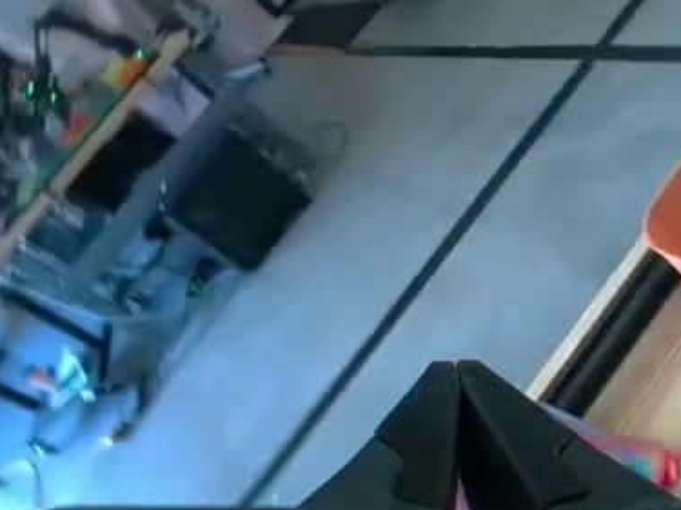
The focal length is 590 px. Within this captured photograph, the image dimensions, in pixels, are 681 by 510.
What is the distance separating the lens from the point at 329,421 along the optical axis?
72.13 inches

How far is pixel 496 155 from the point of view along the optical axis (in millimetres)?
2046

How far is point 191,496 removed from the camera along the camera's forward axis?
2120 millimetres

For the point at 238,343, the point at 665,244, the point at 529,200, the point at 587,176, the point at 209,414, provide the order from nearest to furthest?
the point at 665,244, the point at 587,176, the point at 529,200, the point at 209,414, the point at 238,343

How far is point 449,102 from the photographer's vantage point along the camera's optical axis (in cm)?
250.0

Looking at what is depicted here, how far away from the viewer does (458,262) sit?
1.849 meters

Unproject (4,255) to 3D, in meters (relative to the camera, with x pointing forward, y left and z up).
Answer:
(2.630, 1.399, -0.005)

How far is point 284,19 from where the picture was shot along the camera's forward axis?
5189 mm

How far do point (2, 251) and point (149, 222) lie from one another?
2.027 feet

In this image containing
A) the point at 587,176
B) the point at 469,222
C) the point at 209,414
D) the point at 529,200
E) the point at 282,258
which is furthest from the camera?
the point at 282,258

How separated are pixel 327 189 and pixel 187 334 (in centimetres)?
97.6

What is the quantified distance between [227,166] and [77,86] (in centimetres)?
100.3

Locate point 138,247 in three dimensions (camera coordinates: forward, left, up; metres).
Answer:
(3.161, 1.024, 0.032)

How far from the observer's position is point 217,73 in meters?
3.216

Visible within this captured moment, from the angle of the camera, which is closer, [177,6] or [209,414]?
[209,414]

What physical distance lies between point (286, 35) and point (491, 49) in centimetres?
284.5

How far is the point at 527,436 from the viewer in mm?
71

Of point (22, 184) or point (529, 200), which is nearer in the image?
point (529, 200)

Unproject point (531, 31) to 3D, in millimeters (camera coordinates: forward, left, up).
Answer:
(2375, -780, 911)

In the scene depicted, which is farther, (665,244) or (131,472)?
(131,472)

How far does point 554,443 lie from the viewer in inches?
2.70

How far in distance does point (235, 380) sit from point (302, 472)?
2.257ft

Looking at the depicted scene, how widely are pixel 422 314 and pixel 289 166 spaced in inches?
55.64
